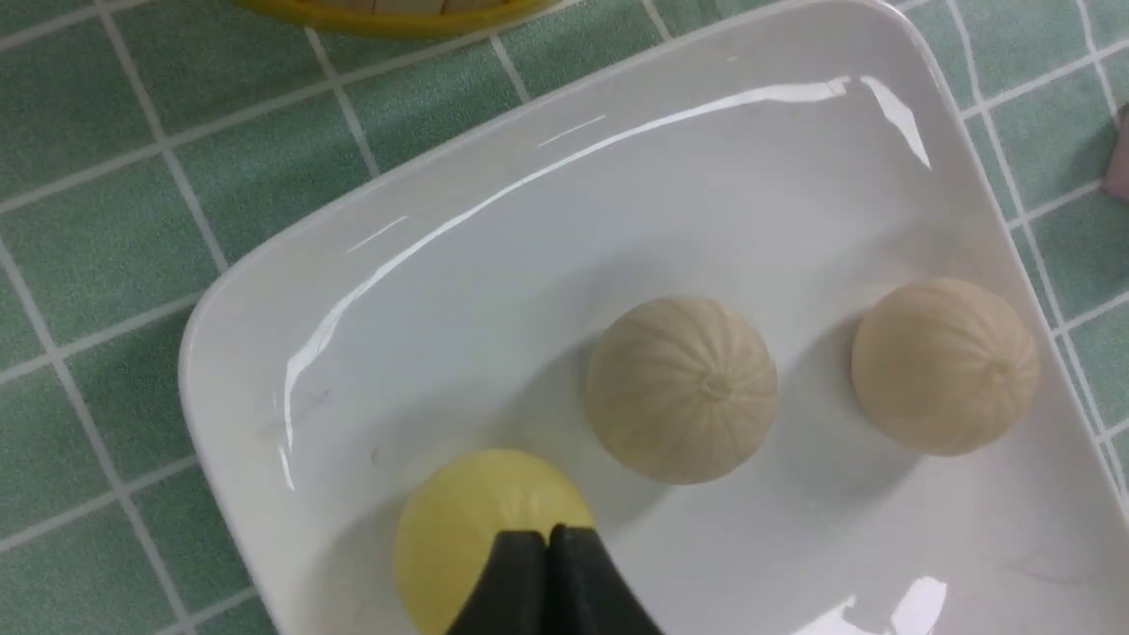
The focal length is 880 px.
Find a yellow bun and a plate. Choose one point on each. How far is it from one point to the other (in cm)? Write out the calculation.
Yellow bun: at (455, 528), depth ≈ 21.3 cm
Plate: at (562, 244), depth ≈ 25.3 cm
Difference across the image ≈ 7.9 cm
Depth difference = 25.3 − 21.3 = 4.0 cm
Distance = √(difference across the image² + depth difference²) = √(7.9² + 4.0²) = 8.9 cm
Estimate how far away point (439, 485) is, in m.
0.222
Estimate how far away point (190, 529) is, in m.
0.238
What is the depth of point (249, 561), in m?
0.220
